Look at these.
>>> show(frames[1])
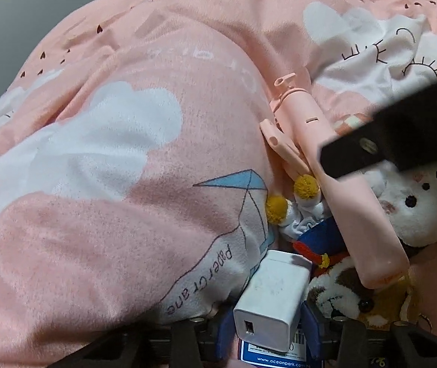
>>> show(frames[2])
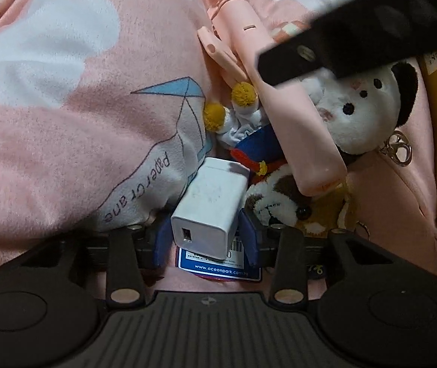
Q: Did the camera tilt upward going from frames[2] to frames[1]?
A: yes
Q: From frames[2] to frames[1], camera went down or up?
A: up
